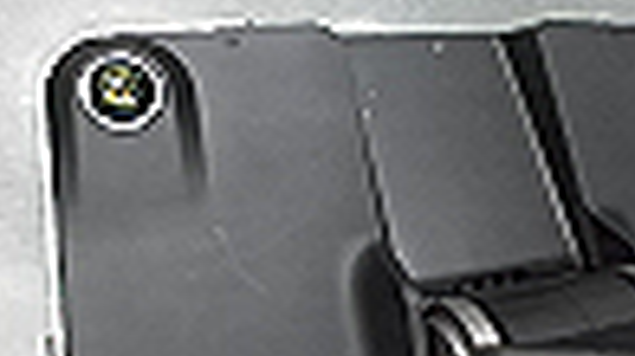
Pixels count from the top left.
The surface at [87, 22] has a depth from the camera of 75 cm.
In camera coordinates, the surface at [573, 275] has a depth of 42 cm.
The distance of the surface at [145, 307] from the surface at [93, 80] is about 16 cm.
Measured in 3D, the distance from the surface at [87, 22] to the surface at [625, 210] is 64 cm.
The estimated depth of the surface at [255, 16] from the camera is 79 cm.
